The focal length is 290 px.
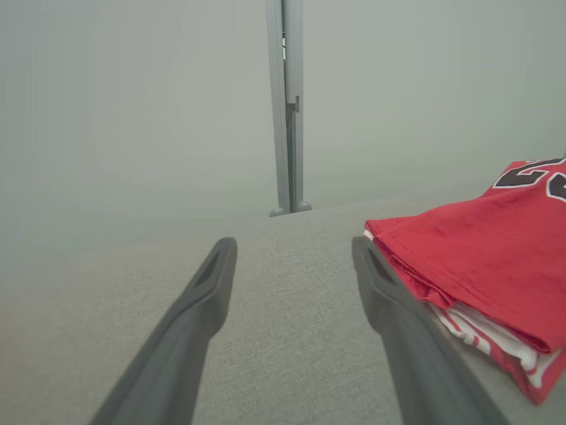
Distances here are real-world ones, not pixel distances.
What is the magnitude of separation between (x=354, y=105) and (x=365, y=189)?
0.756 feet

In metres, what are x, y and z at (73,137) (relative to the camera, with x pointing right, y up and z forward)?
(-0.402, 0.144, 0.575)

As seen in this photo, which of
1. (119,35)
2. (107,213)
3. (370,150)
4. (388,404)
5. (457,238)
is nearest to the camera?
(388,404)

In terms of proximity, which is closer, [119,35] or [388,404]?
[388,404]

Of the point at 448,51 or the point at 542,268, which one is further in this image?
the point at 448,51

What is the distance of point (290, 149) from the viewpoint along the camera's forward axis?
0.720 m

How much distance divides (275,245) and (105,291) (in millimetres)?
176

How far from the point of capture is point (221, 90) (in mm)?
610

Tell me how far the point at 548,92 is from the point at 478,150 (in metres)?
0.272

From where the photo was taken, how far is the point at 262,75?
61.8 cm

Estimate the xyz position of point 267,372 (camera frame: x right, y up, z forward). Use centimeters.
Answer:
(-1.0, -10.8, 19.1)

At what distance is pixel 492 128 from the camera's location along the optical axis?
0.824 metres

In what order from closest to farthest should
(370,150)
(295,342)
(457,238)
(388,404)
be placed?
(388,404) → (295,342) → (457,238) → (370,150)

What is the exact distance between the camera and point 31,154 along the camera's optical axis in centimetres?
56.7

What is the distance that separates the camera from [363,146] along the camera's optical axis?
2.465 ft

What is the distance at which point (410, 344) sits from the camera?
63 mm

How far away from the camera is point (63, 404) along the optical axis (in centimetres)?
18.1

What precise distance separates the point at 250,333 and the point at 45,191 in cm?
60.7

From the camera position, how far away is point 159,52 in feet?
1.821

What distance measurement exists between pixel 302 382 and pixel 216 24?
0.613 m

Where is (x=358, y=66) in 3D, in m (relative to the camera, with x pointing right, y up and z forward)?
(0.173, 0.332, 0.664)

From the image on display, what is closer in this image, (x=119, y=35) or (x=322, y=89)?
(x=119, y=35)

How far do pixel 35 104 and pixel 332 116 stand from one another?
58.9cm
